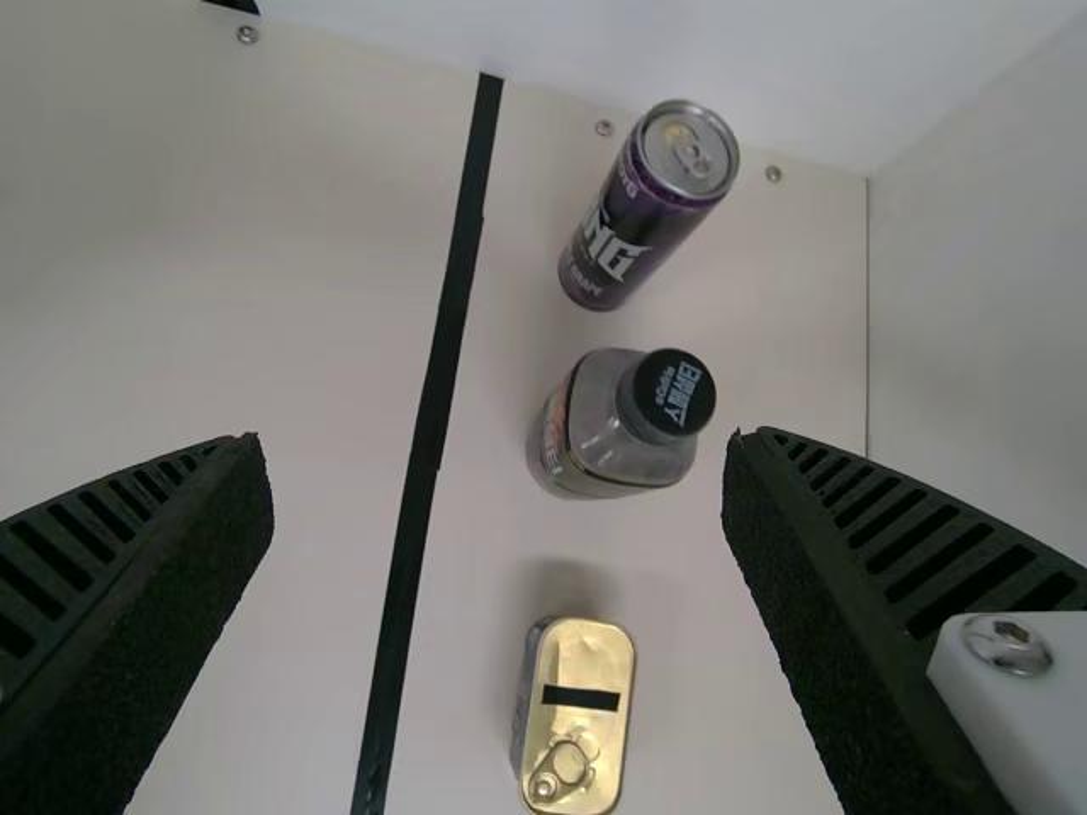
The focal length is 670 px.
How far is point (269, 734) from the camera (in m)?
0.360
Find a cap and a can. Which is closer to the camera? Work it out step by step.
Cap: pixel (673, 382), depth ≈ 28.0 cm
Can: pixel (676, 162), depth ≈ 32.4 cm
Comparison: 28.0 < 32.4
Closer: cap
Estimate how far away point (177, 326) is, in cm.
39.8
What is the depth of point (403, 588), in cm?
39.3
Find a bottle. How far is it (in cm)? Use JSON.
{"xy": [617, 428], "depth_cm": 29.9}
